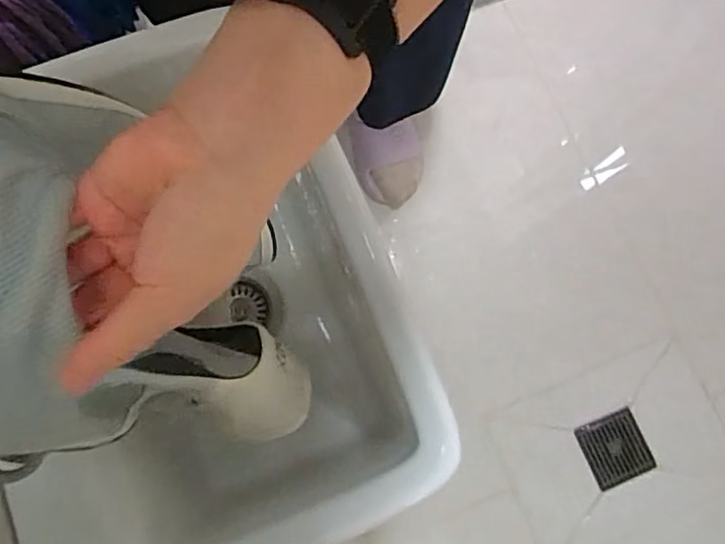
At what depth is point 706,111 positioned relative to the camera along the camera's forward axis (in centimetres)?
116.1

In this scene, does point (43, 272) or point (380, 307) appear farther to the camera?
point (380, 307)

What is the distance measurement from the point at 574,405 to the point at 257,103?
0.829 metres

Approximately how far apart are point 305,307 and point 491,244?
0.410m

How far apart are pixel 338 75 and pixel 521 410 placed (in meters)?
0.776

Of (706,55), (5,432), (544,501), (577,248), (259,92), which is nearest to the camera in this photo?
(259,92)

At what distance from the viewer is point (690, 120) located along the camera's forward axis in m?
1.168

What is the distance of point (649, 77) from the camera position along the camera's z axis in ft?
3.938

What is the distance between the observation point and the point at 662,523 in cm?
88.3

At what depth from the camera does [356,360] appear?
0.656 meters

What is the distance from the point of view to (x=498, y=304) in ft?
3.090

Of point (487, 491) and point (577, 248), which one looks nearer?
point (487, 491)

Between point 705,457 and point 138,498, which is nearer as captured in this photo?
point 138,498

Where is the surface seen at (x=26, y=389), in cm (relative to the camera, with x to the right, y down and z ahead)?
(-14.3, 5.0, 25.2)

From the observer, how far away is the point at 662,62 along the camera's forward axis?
1.184m

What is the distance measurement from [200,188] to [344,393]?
18.17 inches

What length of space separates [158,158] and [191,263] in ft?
0.138

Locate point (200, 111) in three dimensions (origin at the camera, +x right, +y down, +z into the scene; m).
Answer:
(-0.062, -0.061, 0.222)

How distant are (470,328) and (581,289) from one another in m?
0.196

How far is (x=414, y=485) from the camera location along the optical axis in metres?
0.474

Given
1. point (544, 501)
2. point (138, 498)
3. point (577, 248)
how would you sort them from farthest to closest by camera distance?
point (577, 248), point (544, 501), point (138, 498)

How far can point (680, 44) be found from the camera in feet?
3.804

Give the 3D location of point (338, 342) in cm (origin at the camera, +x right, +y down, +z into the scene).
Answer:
(-2.8, 7.8, 66.4)
